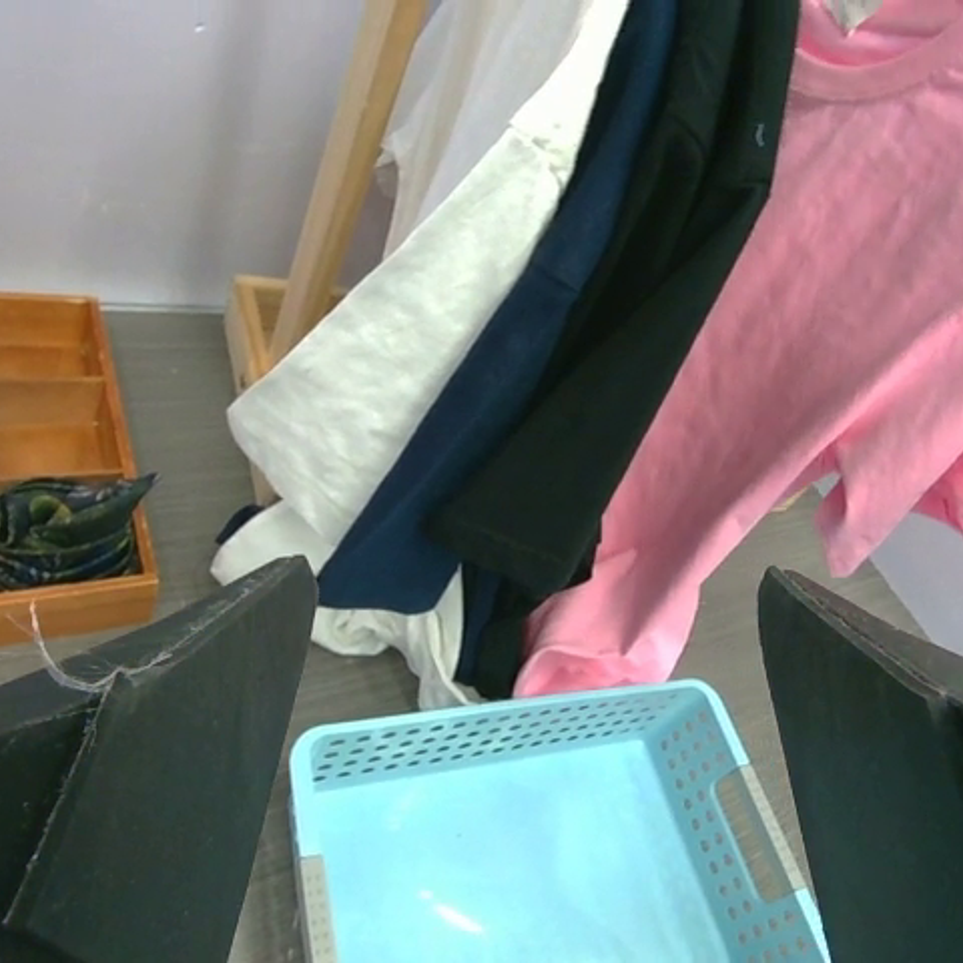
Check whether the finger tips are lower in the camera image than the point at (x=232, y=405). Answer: Yes.
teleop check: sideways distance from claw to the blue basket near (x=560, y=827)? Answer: Roughly 0.012 m right.
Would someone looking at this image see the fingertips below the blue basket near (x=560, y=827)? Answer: No.
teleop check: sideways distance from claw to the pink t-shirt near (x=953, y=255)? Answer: Roughly 0.210 m right.
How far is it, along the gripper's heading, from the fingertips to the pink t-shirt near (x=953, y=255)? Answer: That'd be 0.264 m.
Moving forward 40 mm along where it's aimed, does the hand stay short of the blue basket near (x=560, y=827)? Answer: yes
